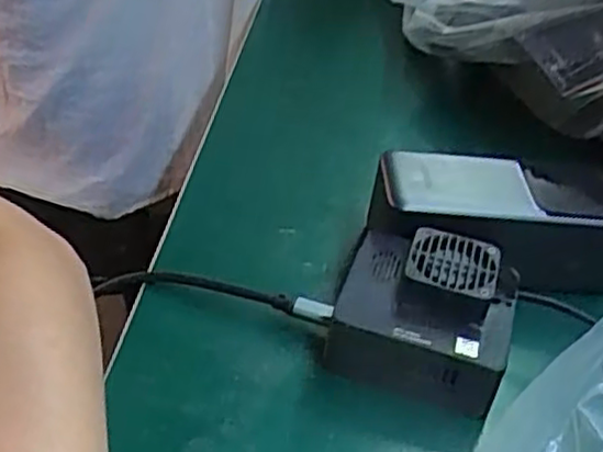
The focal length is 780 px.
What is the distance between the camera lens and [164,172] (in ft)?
2.92

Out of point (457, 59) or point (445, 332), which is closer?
point (445, 332)

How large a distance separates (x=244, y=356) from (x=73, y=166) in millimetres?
570

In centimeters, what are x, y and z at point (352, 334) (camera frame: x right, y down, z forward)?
(2.2, 4.8, 34.6)

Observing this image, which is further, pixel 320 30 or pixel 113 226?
pixel 113 226

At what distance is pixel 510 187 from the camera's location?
1.345ft

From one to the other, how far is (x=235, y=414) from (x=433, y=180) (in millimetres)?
163

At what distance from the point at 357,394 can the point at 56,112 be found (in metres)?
0.61

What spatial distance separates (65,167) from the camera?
0.87m

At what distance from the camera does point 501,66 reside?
0.56m

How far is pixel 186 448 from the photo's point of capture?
1.027 feet

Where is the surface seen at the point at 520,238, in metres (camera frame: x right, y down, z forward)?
(0.110, 0.006, 0.395)

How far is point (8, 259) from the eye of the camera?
0.996ft

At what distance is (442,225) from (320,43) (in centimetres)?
39.3

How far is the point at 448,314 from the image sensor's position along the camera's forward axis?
351 millimetres

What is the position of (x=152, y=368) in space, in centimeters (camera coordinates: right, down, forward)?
(-6.6, 6.3, 34.5)

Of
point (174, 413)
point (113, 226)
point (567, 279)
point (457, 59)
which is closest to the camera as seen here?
point (174, 413)

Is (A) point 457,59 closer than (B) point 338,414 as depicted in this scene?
No

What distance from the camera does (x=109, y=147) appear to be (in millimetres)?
925

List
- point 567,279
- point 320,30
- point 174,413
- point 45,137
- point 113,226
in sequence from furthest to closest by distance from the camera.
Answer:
point 113,226, point 45,137, point 320,30, point 567,279, point 174,413

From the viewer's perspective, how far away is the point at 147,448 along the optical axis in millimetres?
311

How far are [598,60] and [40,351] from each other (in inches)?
15.15

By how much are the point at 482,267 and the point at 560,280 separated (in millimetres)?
74
